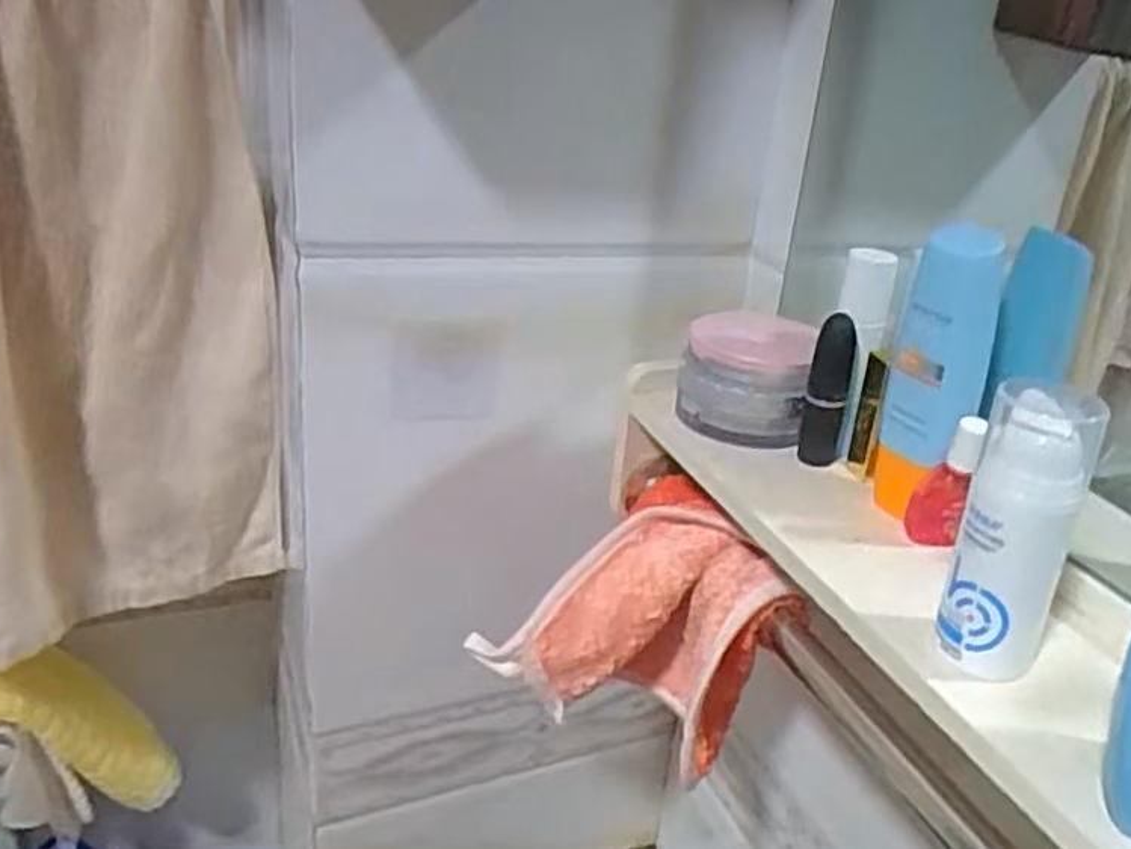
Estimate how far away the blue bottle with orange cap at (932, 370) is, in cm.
41.6
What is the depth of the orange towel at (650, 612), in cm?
51.1
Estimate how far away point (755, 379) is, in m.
0.50
